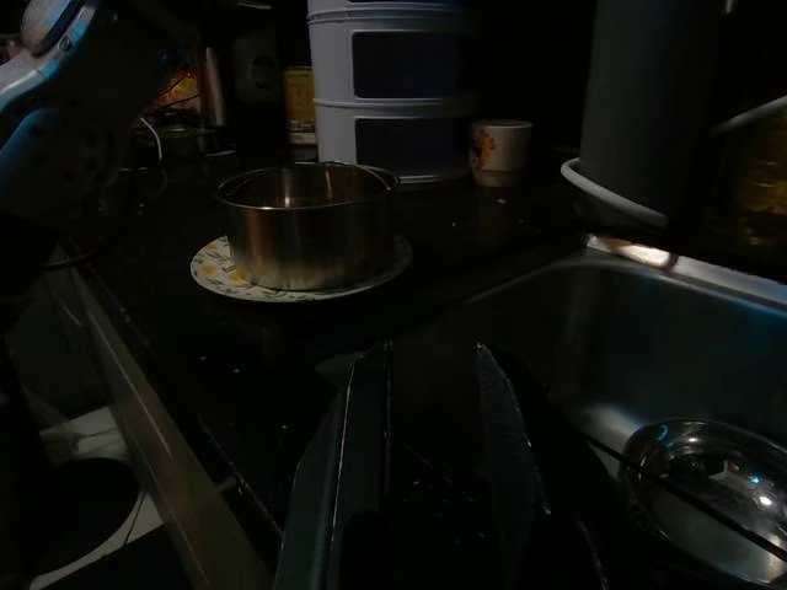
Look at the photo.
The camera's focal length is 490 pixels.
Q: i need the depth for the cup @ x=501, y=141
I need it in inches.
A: 26.3 inches.
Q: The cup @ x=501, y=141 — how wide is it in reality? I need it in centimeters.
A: 8.0 centimeters.
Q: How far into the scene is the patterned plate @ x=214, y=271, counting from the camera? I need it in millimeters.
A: 425 millimeters.
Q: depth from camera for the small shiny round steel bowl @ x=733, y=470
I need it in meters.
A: 0.438 meters.
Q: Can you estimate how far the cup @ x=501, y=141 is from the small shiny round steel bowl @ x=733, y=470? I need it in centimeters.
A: 45.8 centimeters.
